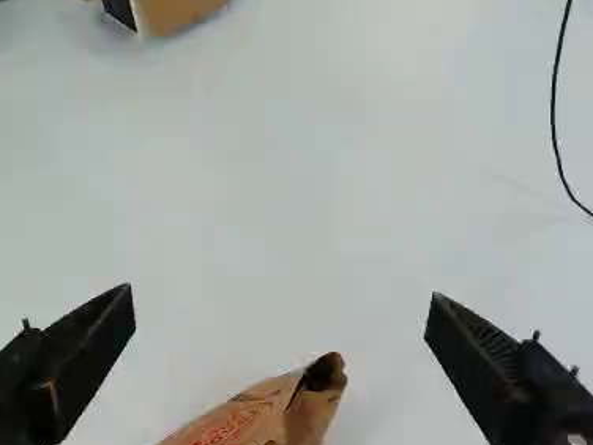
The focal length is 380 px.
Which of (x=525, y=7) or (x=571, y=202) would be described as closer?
(x=571, y=202)

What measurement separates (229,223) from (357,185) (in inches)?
17.61

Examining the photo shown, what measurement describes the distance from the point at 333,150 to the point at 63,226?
89.6 cm

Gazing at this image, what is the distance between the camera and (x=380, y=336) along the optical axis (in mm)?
994

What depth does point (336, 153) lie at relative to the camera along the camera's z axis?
1.34 meters

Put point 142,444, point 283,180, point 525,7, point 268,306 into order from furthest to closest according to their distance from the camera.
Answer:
point 525,7
point 283,180
point 268,306
point 142,444

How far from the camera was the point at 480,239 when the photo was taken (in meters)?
1.20

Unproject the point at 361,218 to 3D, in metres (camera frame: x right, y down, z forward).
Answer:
(0.203, -0.018, 1.200)

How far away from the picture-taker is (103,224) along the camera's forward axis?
3.571 feet

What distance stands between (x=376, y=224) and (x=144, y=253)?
0.69m

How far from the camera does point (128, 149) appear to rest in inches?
49.61

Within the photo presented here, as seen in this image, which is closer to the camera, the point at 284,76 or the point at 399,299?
the point at 399,299

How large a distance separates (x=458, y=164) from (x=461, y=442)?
0.89 metres

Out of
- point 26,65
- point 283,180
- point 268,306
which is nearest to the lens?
point 268,306

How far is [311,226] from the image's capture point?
1.16m

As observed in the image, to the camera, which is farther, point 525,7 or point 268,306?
point 525,7

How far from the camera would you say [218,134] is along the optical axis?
4.388 ft

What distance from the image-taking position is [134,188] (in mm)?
1173

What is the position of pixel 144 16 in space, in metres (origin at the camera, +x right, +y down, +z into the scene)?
(-0.624, -0.847, 1.505)

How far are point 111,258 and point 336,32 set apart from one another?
1438 mm

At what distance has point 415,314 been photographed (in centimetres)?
103.9

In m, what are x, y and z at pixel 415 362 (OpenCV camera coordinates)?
(0.296, 0.346, 0.966)

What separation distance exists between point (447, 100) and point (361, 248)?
842 mm
